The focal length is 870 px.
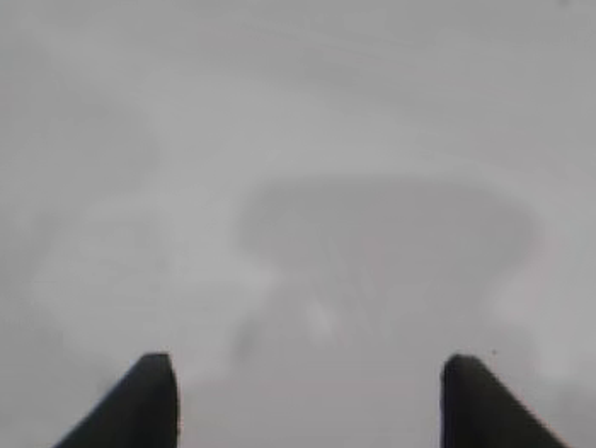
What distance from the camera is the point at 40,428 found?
0.949 ft

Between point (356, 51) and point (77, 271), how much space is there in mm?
119

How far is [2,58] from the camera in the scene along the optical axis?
307 millimetres

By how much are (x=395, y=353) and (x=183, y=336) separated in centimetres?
6.9

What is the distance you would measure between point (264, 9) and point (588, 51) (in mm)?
109

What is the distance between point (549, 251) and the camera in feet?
0.912

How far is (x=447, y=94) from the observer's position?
0.288 metres

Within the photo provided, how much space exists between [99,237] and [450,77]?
0.424 ft

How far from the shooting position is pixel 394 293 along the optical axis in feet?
0.925

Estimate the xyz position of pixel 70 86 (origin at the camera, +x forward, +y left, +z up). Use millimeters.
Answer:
(303, 79, 48)

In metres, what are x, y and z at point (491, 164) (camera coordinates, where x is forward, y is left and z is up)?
(0.283, -0.063, 0.019)

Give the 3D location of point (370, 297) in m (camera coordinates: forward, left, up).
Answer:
(0.283, -0.023, -0.024)

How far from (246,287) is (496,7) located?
12.5 centimetres

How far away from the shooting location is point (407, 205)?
28.5 centimetres

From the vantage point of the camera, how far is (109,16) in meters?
0.305

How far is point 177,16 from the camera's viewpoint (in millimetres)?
302

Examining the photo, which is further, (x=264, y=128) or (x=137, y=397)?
(x=264, y=128)

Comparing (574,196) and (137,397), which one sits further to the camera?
(574,196)

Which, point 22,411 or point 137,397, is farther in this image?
point 22,411

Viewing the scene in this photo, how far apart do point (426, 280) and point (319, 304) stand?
0.117ft

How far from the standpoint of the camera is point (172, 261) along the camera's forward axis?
29.1 cm
